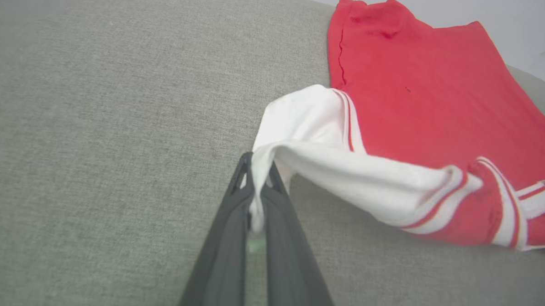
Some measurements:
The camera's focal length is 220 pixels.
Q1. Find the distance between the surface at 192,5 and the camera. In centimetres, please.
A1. 26 centimetres from the camera.

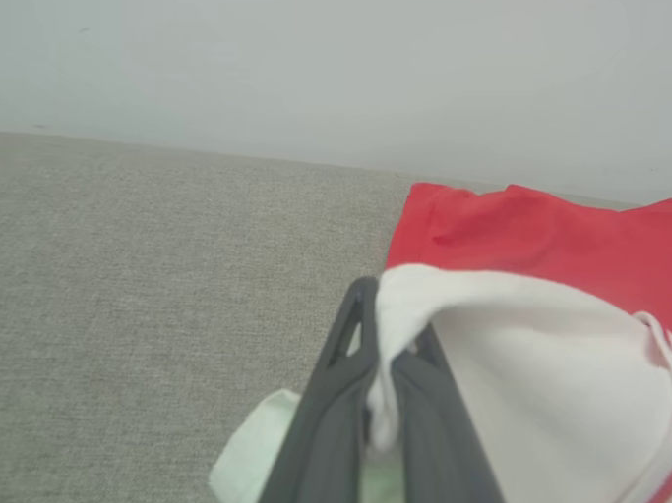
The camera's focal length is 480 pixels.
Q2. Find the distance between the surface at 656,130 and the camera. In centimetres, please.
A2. 57 centimetres from the camera.

